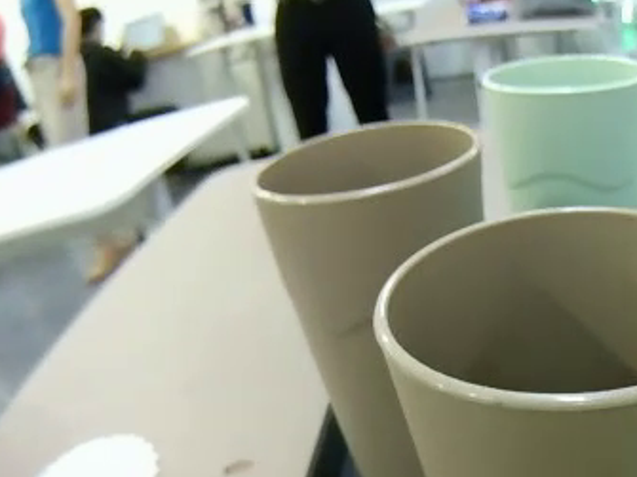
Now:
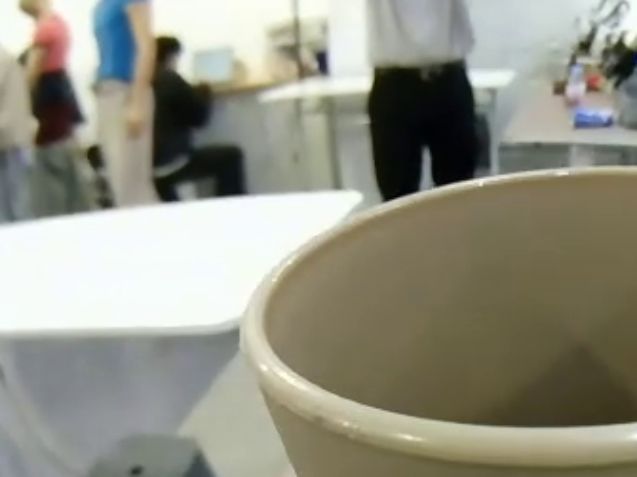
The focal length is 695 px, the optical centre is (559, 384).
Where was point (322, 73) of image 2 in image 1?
[248, 23]
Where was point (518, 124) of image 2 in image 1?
[417, 29]
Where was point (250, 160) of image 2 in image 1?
hidden
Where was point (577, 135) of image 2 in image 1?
[472, 30]
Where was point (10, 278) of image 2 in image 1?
out of view
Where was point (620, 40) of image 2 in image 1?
out of view
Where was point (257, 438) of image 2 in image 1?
hidden
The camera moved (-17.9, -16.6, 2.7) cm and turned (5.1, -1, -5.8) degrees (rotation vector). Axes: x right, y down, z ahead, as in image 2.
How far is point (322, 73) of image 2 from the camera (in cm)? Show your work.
Same point in image 1: (248, 23)
Lens distortion: too large to triangulate
Depth by eye ≈ 346.6 cm
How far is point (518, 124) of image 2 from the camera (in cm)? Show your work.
Same point in image 1: (417, 29)
Lens distortion: too large to triangulate
Depth by eye ≈ 194.5 cm
